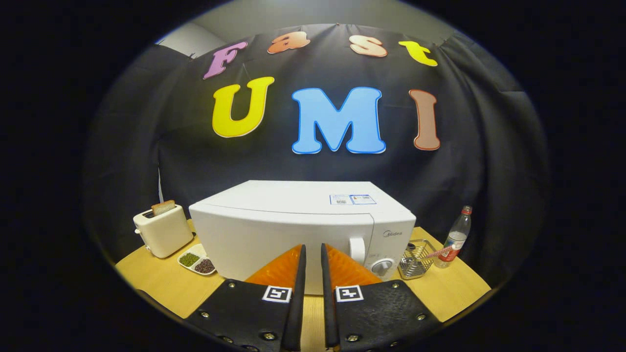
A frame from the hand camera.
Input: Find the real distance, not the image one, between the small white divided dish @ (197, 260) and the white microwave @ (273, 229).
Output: 40.2 cm
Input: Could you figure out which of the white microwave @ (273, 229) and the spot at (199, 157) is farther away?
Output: Probably the spot at (199, 157).
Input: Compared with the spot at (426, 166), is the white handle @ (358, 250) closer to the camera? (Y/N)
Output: Y.
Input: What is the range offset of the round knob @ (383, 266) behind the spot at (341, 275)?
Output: Depth difference is 12.7 cm.
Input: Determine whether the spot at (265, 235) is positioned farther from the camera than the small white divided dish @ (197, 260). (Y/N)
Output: N.
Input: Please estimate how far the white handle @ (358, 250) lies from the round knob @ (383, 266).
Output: 8.5 cm or so.
